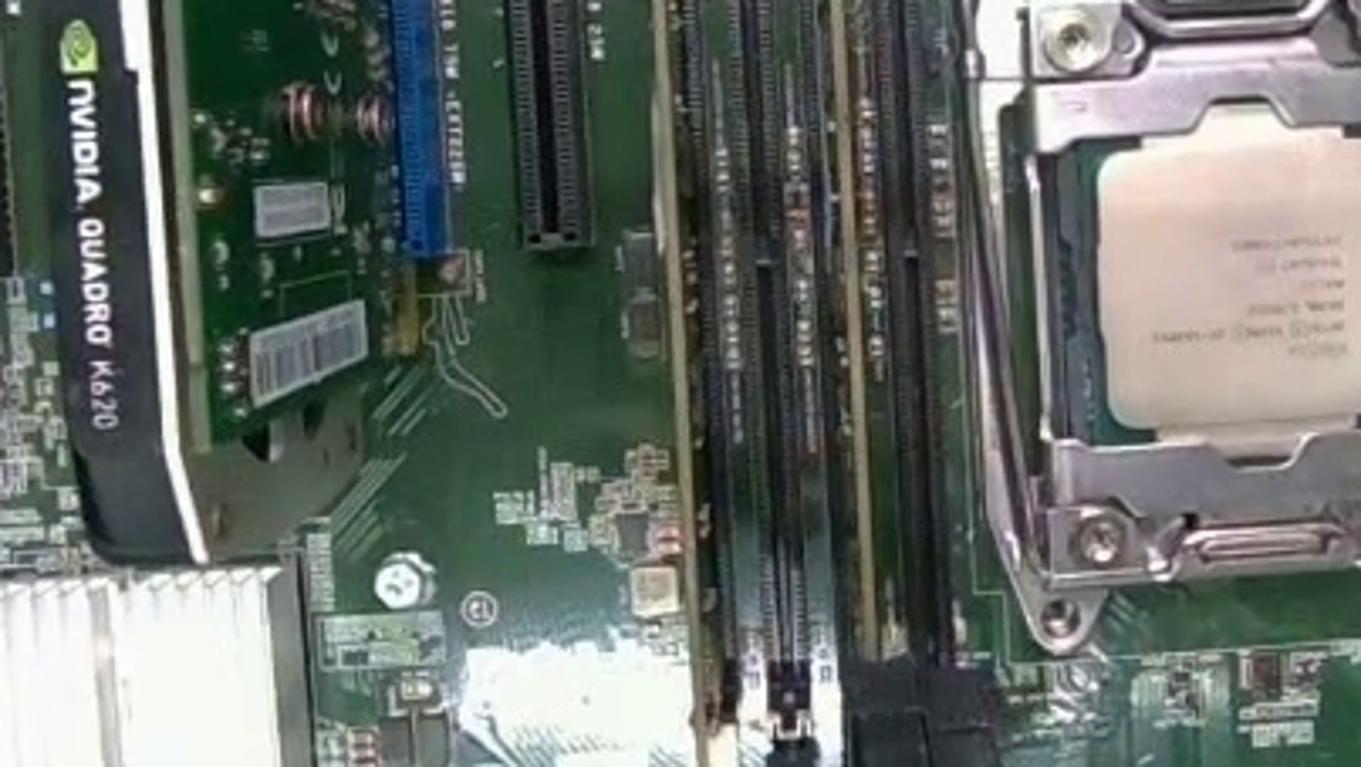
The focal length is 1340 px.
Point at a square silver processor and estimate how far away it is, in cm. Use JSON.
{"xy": [1261, 275], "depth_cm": 18.5}
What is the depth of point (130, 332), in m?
0.118
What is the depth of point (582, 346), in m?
0.189
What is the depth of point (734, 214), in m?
0.187
